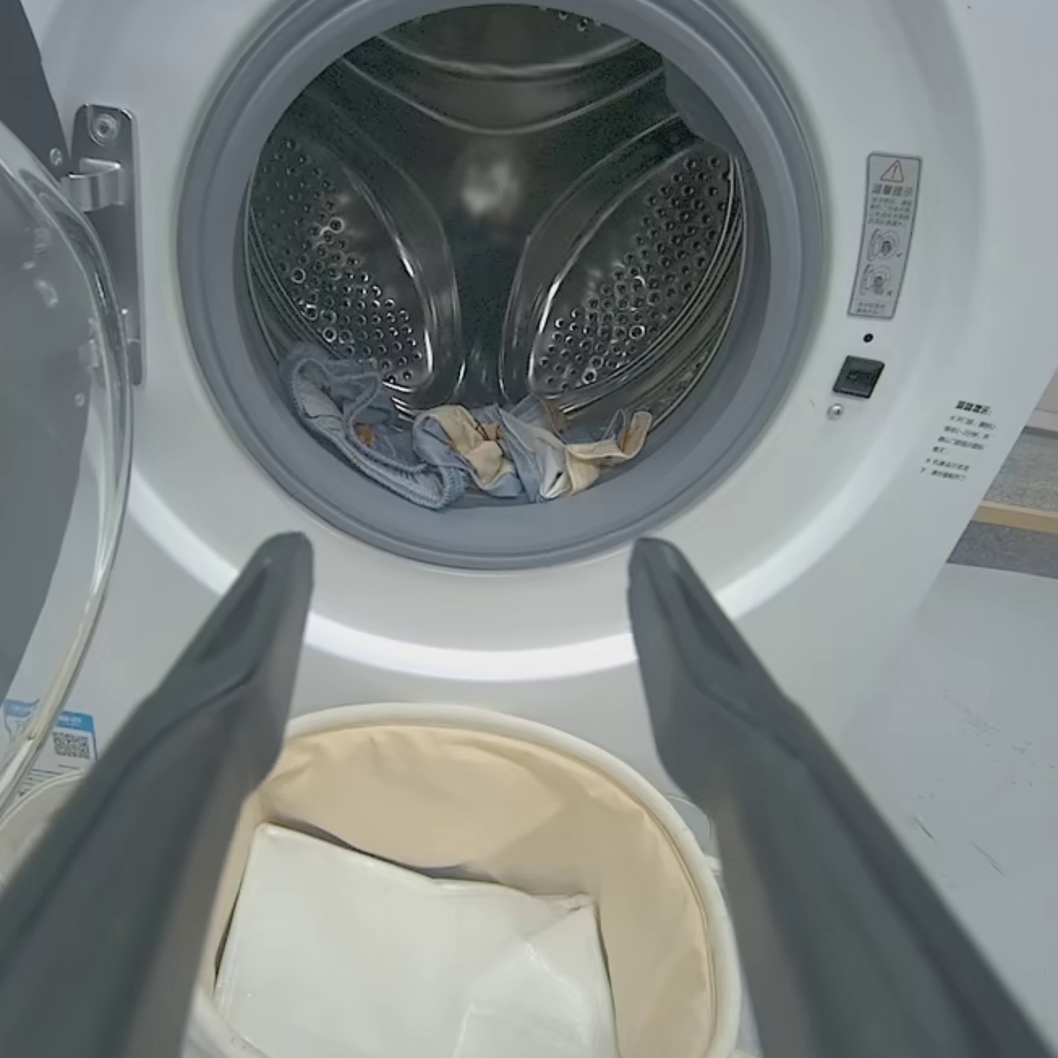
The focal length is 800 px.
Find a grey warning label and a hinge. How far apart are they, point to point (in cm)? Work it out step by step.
Grey warning label: at (891, 169), depth ≈ 38.1 cm
Hinge: at (106, 153), depth ≈ 38.2 cm
Gap across the image ≈ 38.0 cm
Depth gap = 38.2 - 38.1 = 0.1 cm
Distance = √(gap across the image² + depth gap²) = √(38.0² + 0.1²) = 38.0 cm
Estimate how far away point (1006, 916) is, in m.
0.71
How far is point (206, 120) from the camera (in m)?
0.38
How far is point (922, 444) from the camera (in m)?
0.44
